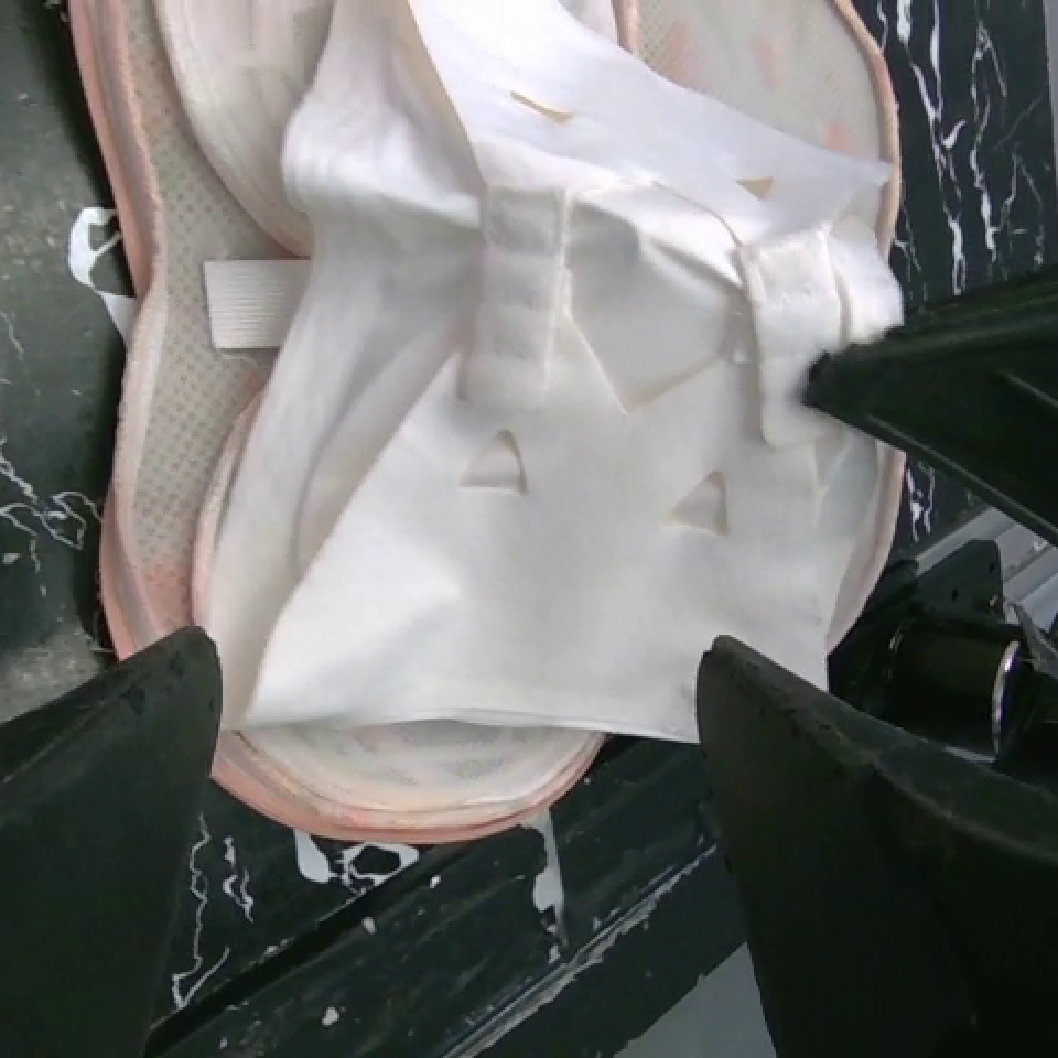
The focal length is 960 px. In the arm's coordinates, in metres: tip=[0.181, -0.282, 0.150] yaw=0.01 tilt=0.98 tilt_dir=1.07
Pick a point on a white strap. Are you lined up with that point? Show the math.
White strap: pixel (256, 287)
Going straight down, the gripper lands at: (206, 587)
Gap right in the image ≈ 0.016 m
Gap up in the image ≈ 0.074 m
Image right, in the arm's axes = (cos(yaw), sin(yaw)) = (cos(0.01), sin(0.01)) = (1.000, 0.010)
Image up, in the arm's axes = (-sin(yaw), cos(yaw)) = (-0.010, 1.000)
Move = gap right × image right + gap up × image up = 0.016 × (1.000, 0.010) + 0.074 × (-0.010, 1.000) = (0.015, 0.074) m
New position = tip + move = (0.181, -0.282) + (0.015, 0.074) = (0.196, -0.208) m
Distance to move = √(0.015² + 0.074²) = 0.076 m
Lined up (within 0.02 m)? 0.076 ≥ 0.02, so no
